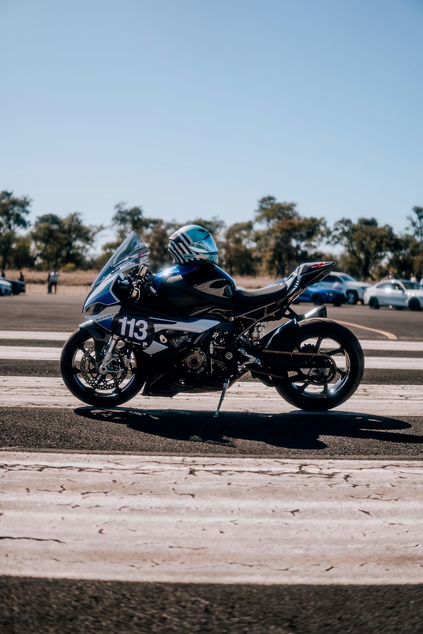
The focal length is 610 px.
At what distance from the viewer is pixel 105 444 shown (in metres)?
4.14

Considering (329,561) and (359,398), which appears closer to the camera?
(329,561)

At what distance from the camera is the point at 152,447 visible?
4.07m

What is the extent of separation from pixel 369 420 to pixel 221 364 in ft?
4.31

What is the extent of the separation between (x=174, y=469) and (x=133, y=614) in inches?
57.8

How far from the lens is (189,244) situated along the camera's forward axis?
5.12 m

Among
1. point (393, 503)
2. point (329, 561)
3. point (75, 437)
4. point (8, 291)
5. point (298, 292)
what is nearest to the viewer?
point (329, 561)

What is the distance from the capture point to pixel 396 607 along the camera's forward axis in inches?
88.1

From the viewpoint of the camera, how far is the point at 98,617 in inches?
84.3

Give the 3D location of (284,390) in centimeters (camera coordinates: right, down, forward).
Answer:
(64, 65, 532)

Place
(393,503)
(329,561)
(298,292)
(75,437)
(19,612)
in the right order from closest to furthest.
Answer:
(19,612), (329,561), (393,503), (75,437), (298,292)

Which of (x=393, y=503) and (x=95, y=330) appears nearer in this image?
(x=393, y=503)

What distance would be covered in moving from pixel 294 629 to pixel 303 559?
496 millimetres

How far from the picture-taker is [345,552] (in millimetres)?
2645

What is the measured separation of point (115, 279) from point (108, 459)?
1.86 metres

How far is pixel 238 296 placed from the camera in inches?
201

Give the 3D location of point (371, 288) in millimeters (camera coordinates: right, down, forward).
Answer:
(8092, -1443, 30688)

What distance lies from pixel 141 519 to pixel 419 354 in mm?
7433

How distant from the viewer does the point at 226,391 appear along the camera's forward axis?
600 centimetres

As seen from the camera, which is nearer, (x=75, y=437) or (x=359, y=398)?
(x=75, y=437)

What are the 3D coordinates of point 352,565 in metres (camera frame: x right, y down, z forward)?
(0.59, 1.04, 2.54)

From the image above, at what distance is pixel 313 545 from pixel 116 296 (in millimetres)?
3035

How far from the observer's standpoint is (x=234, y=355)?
5.06m
